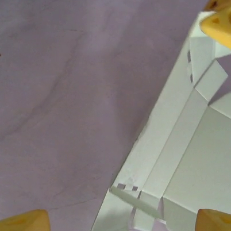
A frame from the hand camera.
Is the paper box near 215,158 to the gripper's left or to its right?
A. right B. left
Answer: A
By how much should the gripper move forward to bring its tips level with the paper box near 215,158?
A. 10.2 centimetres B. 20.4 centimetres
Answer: B
